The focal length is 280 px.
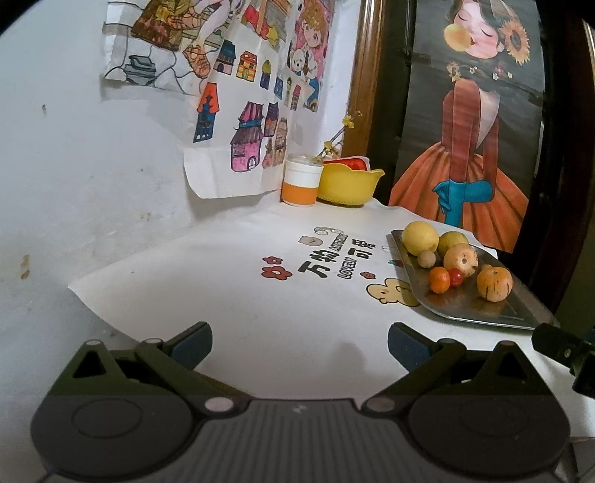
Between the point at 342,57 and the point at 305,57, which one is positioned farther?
the point at 342,57

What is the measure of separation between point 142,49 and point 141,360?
0.861 feet

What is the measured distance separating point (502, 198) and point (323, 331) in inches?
41.27

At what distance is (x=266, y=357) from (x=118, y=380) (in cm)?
11.1

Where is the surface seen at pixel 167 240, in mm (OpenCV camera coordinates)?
(-153, -20, 294)

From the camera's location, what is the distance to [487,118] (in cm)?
76.1

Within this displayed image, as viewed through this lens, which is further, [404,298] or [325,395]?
[404,298]

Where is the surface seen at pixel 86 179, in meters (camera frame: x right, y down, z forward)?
(-0.179, -0.066, 0.174)

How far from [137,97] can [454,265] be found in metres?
0.408

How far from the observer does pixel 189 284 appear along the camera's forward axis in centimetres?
22.4

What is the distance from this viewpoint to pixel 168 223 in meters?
0.292

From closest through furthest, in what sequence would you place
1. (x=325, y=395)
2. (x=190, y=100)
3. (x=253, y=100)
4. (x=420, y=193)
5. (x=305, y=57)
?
(x=325, y=395) < (x=190, y=100) < (x=253, y=100) < (x=305, y=57) < (x=420, y=193)

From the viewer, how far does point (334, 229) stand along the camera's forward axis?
457mm

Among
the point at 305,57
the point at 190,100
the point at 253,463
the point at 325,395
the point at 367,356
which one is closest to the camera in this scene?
the point at 253,463

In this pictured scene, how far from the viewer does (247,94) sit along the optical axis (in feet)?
1.121

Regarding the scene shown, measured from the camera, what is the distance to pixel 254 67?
0.330 meters

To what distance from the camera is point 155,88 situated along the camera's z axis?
0.684 feet

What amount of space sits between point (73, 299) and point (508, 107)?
1292 mm

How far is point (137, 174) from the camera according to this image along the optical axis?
0.230 meters

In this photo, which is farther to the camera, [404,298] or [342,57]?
[342,57]

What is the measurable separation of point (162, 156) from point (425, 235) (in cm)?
35.7

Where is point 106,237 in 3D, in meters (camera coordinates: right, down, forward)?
(-0.181, -0.019, 0.212)

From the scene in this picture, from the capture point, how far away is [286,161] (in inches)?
21.92
